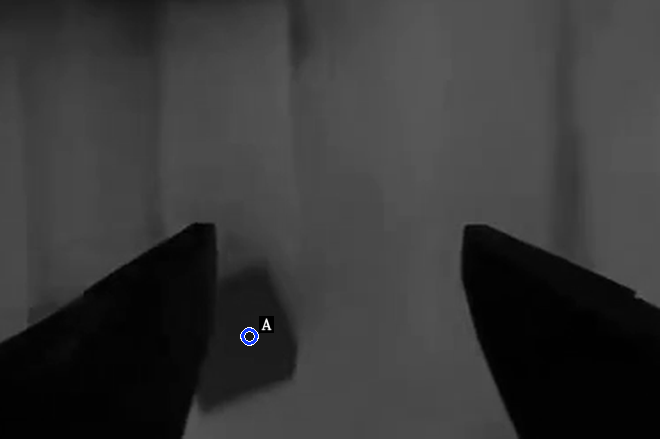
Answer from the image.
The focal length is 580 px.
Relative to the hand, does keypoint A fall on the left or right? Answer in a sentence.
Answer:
To bring the tool in line with keypoint A, nudge it left.
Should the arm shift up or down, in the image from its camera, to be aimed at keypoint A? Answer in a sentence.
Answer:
Aiming the end effector at keypoint A requires, in the camera image, a move down.
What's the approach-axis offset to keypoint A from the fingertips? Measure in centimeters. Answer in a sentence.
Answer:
The approach-axis offset between the TCP and keypoint A is 4.0 cm.
